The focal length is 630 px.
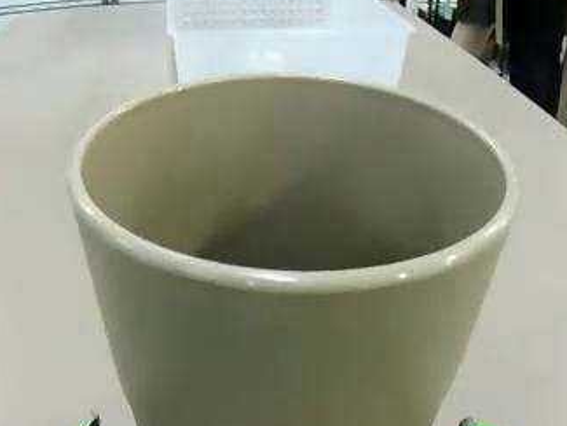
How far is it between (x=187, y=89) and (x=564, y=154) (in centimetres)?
43.9

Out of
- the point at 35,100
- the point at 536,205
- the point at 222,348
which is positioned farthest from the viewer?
the point at 35,100

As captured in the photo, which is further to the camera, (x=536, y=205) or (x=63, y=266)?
(x=536, y=205)

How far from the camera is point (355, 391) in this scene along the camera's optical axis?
0.099m

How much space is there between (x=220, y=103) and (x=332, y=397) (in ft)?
0.270

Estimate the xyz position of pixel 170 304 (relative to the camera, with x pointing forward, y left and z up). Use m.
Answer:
(0.093, 0.017, -0.014)

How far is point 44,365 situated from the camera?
0.281m

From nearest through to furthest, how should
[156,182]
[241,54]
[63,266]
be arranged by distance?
[156,182]
[63,266]
[241,54]

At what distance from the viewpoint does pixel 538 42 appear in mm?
1744

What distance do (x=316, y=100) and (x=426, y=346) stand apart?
0.077 metres

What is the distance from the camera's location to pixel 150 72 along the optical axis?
2.067ft

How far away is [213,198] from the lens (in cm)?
16.2

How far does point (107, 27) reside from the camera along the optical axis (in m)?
0.775

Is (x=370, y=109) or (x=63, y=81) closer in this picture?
(x=370, y=109)

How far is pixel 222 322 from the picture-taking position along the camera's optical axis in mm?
91

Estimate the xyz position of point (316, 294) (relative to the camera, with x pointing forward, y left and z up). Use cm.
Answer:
(8.6, -0.5, -1.1)

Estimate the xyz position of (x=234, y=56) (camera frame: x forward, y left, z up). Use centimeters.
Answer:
(50.5, 3.9, 12.7)

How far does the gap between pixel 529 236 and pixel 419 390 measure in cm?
31.5

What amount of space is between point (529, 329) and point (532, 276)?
0.163 feet

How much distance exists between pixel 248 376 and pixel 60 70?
0.611 metres

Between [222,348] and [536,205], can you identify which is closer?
[222,348]

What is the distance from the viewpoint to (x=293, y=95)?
0.517 ft

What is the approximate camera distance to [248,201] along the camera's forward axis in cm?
16.7
